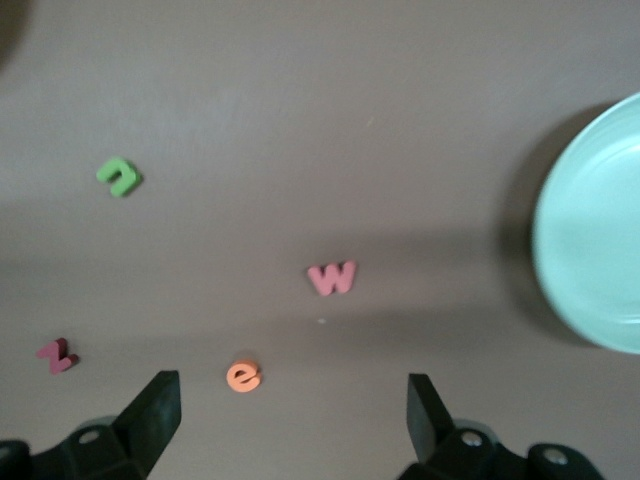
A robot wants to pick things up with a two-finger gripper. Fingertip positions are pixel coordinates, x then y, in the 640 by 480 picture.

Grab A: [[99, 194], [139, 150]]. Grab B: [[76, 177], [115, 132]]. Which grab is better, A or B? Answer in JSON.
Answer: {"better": "A", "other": "misses"}

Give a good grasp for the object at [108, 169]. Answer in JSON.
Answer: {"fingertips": [[102, 196], [143, 155]]}

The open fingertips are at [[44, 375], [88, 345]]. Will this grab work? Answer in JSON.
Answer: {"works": true}

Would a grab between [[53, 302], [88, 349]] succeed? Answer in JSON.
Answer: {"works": false, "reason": "misses"}

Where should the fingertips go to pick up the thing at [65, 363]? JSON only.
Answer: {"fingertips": [[42, 332], [79, 377]]}

